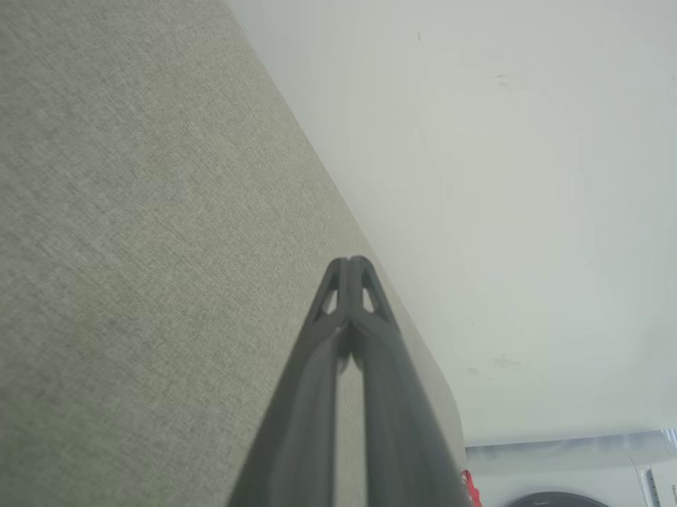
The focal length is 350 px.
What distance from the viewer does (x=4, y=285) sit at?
0.421 feet

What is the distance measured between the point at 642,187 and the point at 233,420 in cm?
71.4

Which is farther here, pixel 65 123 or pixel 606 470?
pixel 606 470

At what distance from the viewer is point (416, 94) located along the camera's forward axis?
0.521 meters

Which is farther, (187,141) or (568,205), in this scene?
(568,205)

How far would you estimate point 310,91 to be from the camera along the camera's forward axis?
0.548 meters

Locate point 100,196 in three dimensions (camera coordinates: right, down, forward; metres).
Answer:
(-0.109, -0.027, 0.166)

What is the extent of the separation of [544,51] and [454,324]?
59.7 centimetres

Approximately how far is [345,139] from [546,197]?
0.374 meters

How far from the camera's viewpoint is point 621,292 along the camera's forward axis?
69.7cm

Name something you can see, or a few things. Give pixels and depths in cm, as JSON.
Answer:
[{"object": "white appliance", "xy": [580, 471], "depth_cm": 92.8}]

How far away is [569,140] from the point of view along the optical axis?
20.62 inches

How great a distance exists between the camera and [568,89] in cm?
47.8

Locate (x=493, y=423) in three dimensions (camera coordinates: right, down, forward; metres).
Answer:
(0.506, 0.557, 1.106)

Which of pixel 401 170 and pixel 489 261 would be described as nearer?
pixel 401 170

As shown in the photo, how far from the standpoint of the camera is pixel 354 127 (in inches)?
22.44

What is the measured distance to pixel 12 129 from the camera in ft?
0.464

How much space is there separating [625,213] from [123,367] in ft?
2.497
